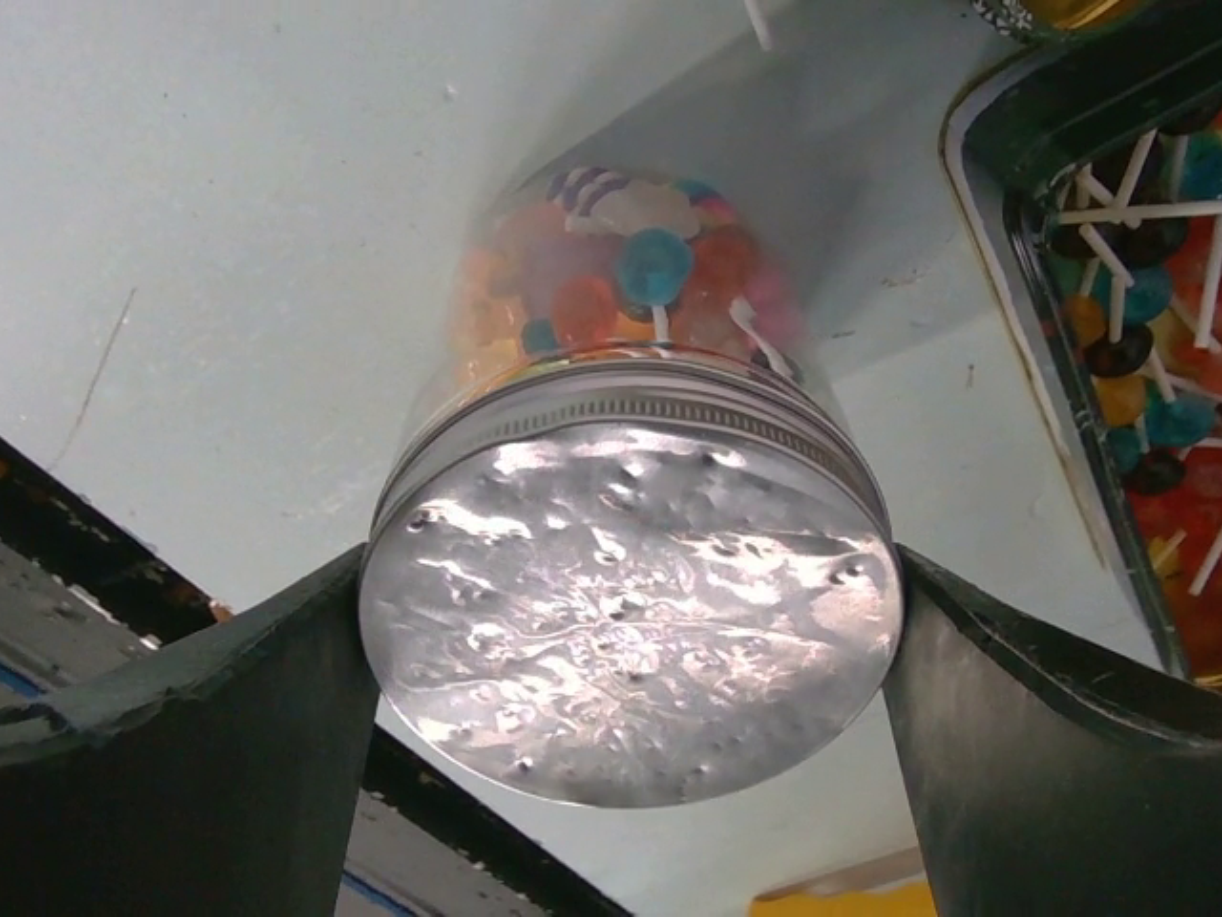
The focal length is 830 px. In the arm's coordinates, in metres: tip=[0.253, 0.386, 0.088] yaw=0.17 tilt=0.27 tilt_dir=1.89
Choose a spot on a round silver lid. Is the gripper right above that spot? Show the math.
Round silver lid: at (634, 581)
Going straight down, the gripper lands at: (628, 558)
Offset right in the image ≈ 0.002 m
Offset up in the image ≈ 0.020 m (measured in the arm's xy plane; from this camera angle, the point appears below the landing spot)
Image right, in the arm's axes = (cos(yaw), sin(yaw)) = (cos(0.17), sin(0.17)) = (0.986, 0.169)
Image up, in the arm's axes = (-sin(yaw), cos(yaw)) = (-0.169, 0.986)
Move = offset right * image right + offset up * image up = 0.002 * (0.986, 0.169) + 0.020 * (-0.169, 0.986) = (-0.001, 0.020) m
Target = tip + move = (0.253, 0.386) + (-0.001, 0.020) = (0.252, 0.406) m
Length of the move = sqrt((-0.001)^2 + 0.020^2) = 0.02002 m
Lined up (within 0.02 m)? 0.02002 >= 0.02, so no
